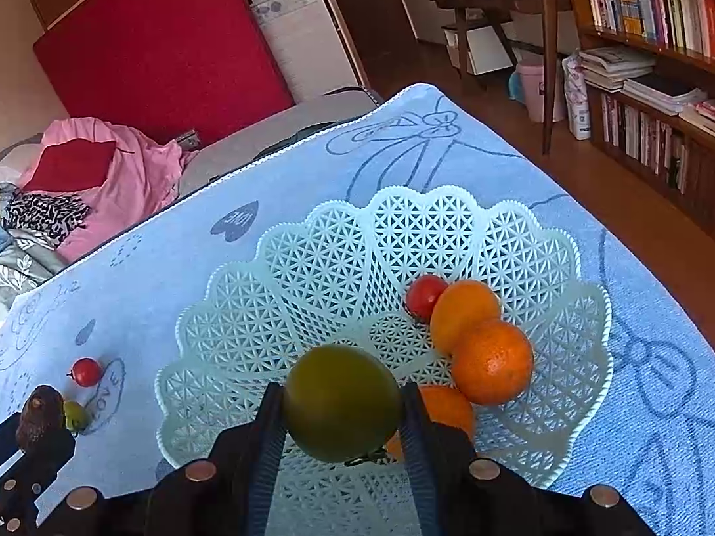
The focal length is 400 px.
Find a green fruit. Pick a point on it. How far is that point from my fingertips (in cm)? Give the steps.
Where the fingertips would meet: at (341, 405), depth ≈ 12.9 cm
Green fruit: at (341, 404), depth ≈ 10.6 cm
Forward = object depth - fingertip depth = 10.6 - 12.9 = -2.3 cm
Right of the fingertips ≈ 0.0 cm
Down from the fingertips ≈ -0.7 cm
Distance = √(forward² + right² + down²) = √((-2.3)² + 0.0² + (-0.7)²) = 2.4 cm
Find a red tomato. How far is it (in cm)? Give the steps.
Pixel: (425, 291)
Edges: (412, 316), (434, 275)
Size in pixels = √((434 - 412)² + (316 - 275)²) = 47 px
Physical size ≈ 2.6 cm
Depth = focal length × physical size / size in pixels = 400 × 2.6 / 47 = 22.1 cm
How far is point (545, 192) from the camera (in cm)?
28.1
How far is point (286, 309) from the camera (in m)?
0.26
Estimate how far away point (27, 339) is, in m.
0.45
